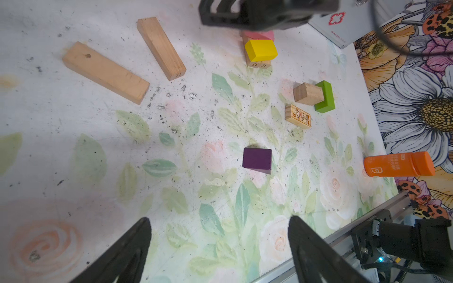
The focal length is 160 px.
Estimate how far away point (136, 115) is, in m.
0.19
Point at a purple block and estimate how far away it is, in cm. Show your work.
Location: (256, 160)
Edge pixels: (243, 157), (271, 161)
Size in pixels = sqrt((271 - 243)^2 + (161 - 157)^2) = 28 px
True size: about 4.2 cm
Distance = focal length * true size / size in pixels = 160 * 4.2 / 28 = 24.0 cm
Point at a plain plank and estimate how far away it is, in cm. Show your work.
Location: (160, 47)
Edge pixels: (151, 53), (170, 41)
Size in pixels = sqrt((170 - 151)^2 + (53 - 41)^2) = 22 px
True size: about 2.8 cm
Distance = focal length * true size / size in pixels = 160 * 2.8 / 22 = 20.4 cm
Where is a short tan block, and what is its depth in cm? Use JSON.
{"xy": [307, 94], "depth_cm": 31.9}
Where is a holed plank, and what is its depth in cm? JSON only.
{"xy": [105, 72], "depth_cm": 16.8}
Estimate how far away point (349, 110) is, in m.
0.46
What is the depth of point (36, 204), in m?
0.14
